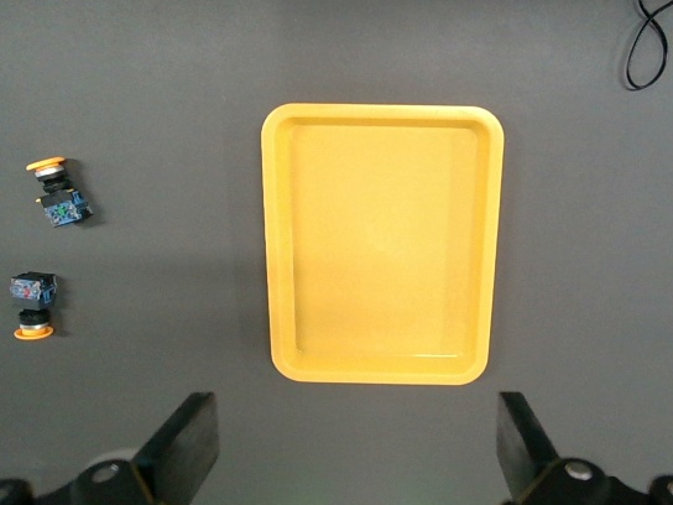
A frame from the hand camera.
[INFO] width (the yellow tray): 26.1 cm.
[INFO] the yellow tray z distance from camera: 55.8 cm.
